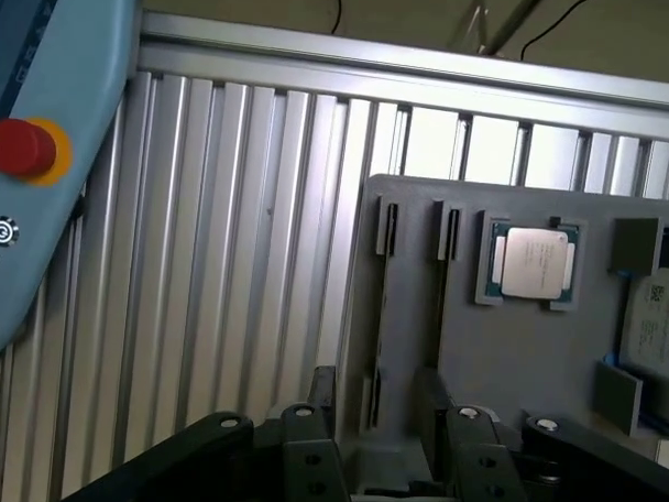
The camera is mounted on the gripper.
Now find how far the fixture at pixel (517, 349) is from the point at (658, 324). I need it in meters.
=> 0.078 meters.
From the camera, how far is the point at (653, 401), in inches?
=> 9.4 inches.
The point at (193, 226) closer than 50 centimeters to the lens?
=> Yes.
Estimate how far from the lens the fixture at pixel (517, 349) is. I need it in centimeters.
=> 27.6 centimeters.
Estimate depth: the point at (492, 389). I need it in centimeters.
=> 27.7 centimeters.
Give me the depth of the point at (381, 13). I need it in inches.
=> 42.5 inches.
